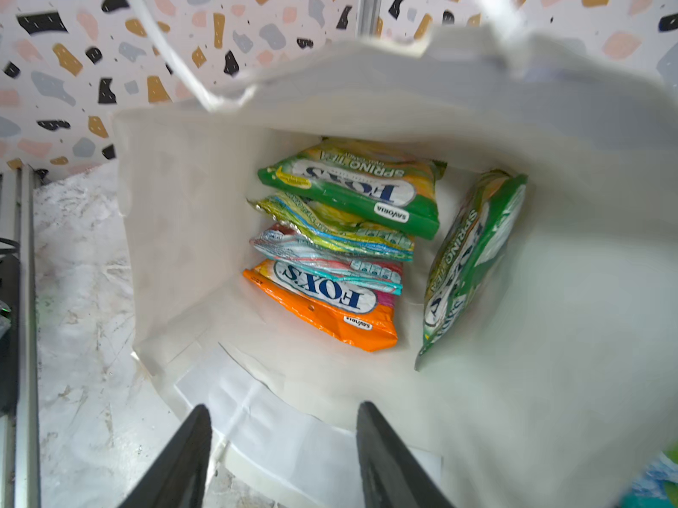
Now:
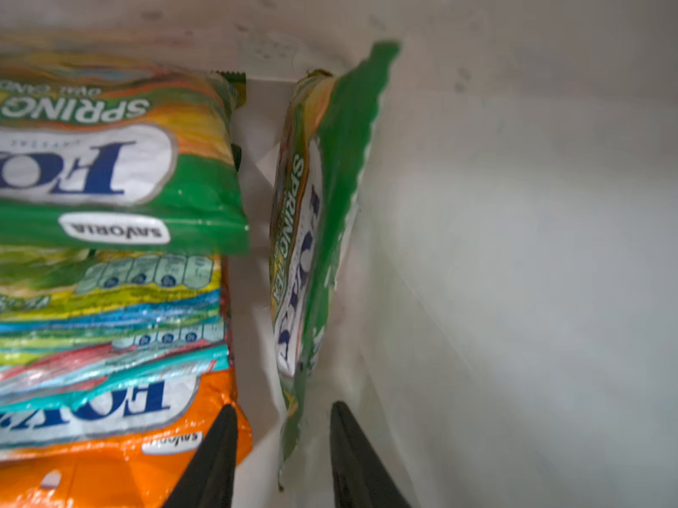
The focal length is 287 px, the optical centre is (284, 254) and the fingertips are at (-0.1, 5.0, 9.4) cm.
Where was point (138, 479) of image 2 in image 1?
[340, 328]
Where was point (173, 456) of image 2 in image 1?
[356, 328]
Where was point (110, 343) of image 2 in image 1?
[350, 265]
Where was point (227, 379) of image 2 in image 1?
[390, 311]
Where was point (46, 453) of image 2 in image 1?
[310, 299]
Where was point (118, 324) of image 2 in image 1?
[372, 248]
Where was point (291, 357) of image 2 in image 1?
[439, 311]
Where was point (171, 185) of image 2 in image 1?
[412, 203]
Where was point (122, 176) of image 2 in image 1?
[394, 196]
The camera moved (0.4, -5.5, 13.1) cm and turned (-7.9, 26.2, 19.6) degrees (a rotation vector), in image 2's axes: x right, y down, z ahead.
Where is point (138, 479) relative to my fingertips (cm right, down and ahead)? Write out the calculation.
Match in image 1: (340, 328)
Lens distortion: small
Corrected for the turn = (340, 328) rotated by (7.9, -26.2, -19.6) degrees = (224, 287)
Shift in y = 287 - 479 = -192 px
Pixels from centre = 287 - 254 = 33 px
Depth = (focal length * move down - pixels from centre * move ahead) / shift = (287 * (-5.5) - 33 * 13.1) / (-192) = (-1578.5 - 432.3) / (-192) = -2010.8 / (-192) = 10.5 cm
Right of the camera: about -5.3 cm
Down from the camera: about 7.7 cm
Offset = (right, down, depth) - fingertips = (-5.3, 7.7, 10.5) - (-0.1, 5.0, 9.4) = (-5.2, 2.7, 1.1) cm
Is that point where the fingertips would close? no
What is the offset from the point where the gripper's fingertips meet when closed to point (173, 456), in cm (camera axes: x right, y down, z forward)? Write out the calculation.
Match in image 1: (356, 328)
Lens distortion: small
Corrected for the turn = (356, 328) rotated by (7.9, -26.2, -19.6) degrees = (238, 281)
Shift in y = 281 - 456 = -175 px
Pixels from centre = 281 - 254 = 27 px
Depth = (focal length * move down - pixels from centre * move ahead) / shift = (287 * (-5.5) - 27 * 13.1) / (-175) = (-1578.5 - 353.7) / (-175) = -1932.2 / (-175) = 11.0 cm
Right of the camera: about -4.2 cm
Down from the camera: about 7.3 cm
Offset = (right, down, depth) - fingertips = (-4.2, 7.3, 11.0) - (-0.1, 5.0, 9.4) = (-4.1, 2.3, 1.6) cm
Is that point where the fingertips would close? no
